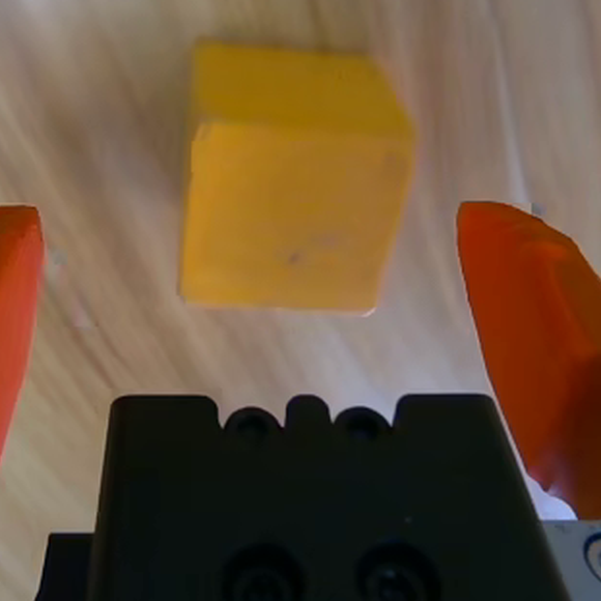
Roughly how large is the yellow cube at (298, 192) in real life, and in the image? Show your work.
Physical size: about 5.3 cm
Edge pixels: (291, 307), (307, 52)
Size in pixels = sqrt((307 - 291)^2 + (307 - 52)^2) = 256 px
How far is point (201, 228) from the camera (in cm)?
14.0
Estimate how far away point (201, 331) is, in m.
0.204
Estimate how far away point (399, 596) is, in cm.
6.7
